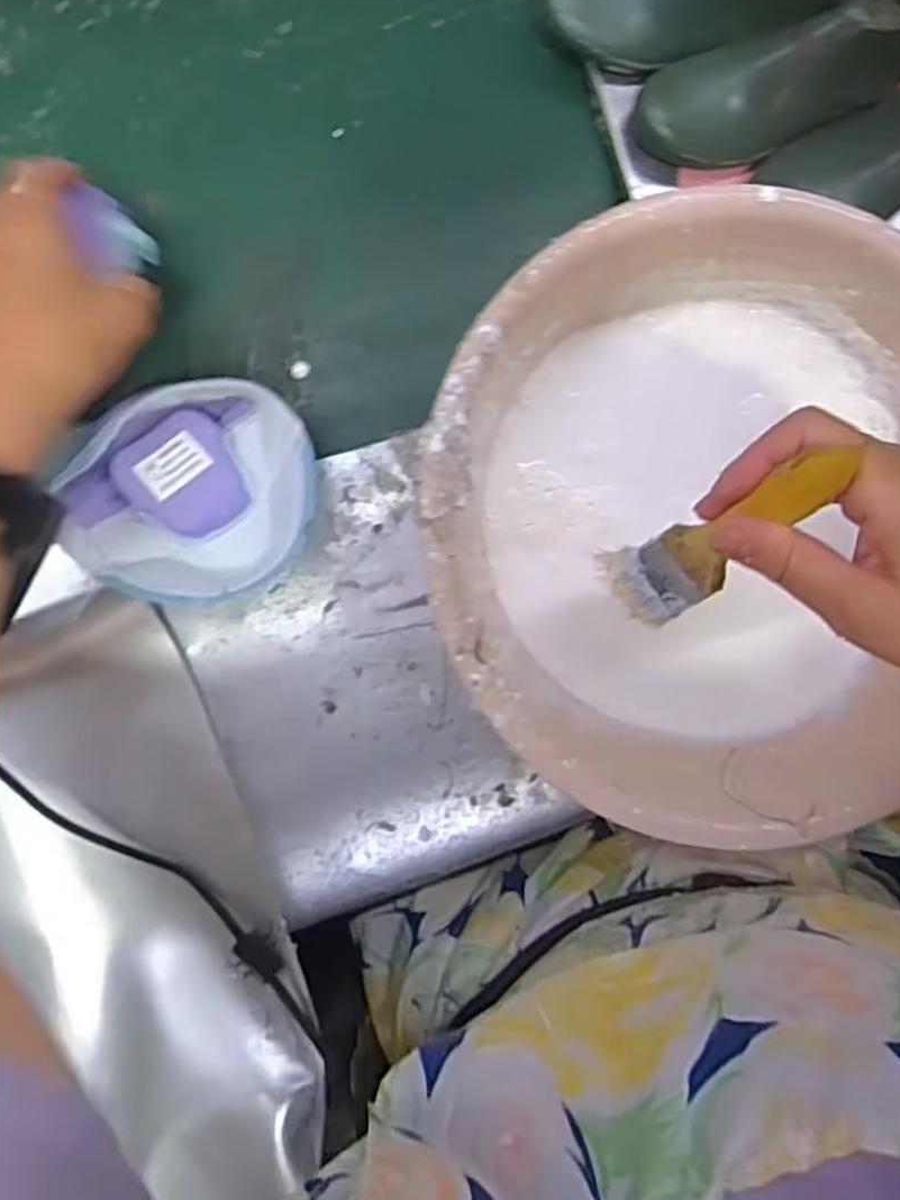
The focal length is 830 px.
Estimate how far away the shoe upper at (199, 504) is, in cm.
45.7
